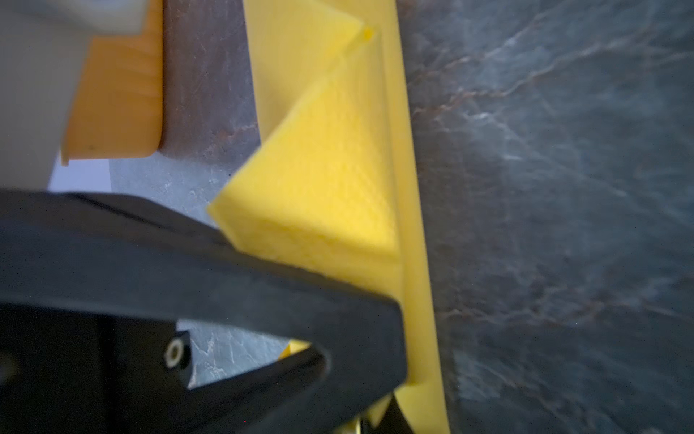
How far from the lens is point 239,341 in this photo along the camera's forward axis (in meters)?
0.17

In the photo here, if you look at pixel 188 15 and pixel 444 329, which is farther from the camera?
pixel 188 15

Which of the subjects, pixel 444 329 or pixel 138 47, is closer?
pixel 444 329

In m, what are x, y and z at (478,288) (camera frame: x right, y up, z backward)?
(0.038, -0.022, -0.072)

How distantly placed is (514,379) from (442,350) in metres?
0.02

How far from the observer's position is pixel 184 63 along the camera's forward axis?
18.8cm

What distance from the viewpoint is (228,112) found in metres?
0.15

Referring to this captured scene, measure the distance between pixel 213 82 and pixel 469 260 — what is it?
7.11 inches

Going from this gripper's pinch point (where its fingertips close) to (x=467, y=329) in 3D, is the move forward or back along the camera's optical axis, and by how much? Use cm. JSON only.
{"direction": "back", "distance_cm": 1.9}

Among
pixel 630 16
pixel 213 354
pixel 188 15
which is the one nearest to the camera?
pixel 630 16

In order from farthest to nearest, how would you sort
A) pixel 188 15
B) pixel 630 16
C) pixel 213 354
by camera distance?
pixel 213 354
pixel 188 15
pixel 630 16

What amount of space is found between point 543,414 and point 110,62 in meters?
0.30

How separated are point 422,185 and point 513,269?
0.03m

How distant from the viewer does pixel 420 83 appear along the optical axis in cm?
7.7

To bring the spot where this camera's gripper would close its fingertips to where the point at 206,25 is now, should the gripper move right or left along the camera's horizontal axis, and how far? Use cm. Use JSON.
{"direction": "left", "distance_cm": 9.5}

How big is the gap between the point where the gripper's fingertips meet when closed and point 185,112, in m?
0.21

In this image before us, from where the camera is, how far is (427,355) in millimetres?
81

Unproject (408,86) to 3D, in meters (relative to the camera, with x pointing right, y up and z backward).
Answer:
(0.019, 0.037, -0.079)

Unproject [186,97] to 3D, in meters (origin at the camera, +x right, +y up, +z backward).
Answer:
(-0.129, 0.082, -0.191)

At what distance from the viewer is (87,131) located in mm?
185

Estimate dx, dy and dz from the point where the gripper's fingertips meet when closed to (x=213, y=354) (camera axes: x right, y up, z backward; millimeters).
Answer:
(-115, -65, -111)

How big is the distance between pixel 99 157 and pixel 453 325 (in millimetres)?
285

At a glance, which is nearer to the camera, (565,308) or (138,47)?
(565,308)

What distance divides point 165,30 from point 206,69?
8.8 cm

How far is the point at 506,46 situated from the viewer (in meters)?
0.06

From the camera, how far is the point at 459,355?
7.7 cm

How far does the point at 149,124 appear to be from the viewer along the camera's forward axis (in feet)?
0.71
